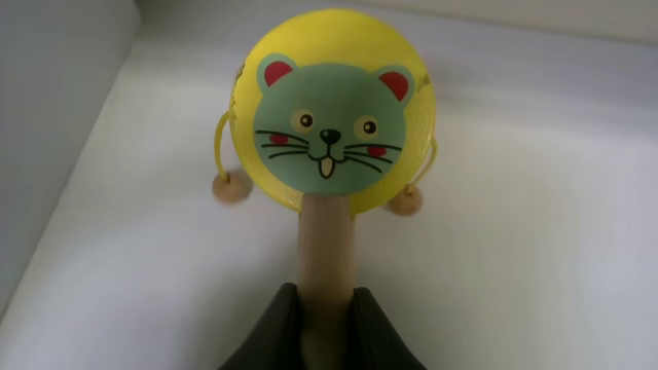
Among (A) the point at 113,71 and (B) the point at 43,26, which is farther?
(A) the point at 113,71

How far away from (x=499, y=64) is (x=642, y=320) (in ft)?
0.407

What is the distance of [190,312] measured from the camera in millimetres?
110

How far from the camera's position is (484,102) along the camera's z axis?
158mm

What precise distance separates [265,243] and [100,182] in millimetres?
66

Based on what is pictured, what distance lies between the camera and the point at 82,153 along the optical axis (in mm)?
129

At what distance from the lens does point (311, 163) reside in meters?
0.085

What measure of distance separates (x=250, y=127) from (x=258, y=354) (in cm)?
5.3

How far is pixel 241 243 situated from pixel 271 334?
0.193 feet

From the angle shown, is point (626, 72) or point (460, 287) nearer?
point (460, 287)

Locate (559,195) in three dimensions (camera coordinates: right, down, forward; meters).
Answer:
(0.099, 0.003, 0.142)

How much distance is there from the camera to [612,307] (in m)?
0.125

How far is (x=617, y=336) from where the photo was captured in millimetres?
120

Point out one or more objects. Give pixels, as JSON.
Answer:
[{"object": "yellow rattle drum", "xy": [331, 114]}]

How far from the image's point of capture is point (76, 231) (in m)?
0.117

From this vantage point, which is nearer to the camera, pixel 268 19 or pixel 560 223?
pixel 560 223

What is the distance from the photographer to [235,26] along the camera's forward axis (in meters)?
0.161

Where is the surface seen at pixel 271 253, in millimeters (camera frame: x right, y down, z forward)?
(-20, 23, 120)
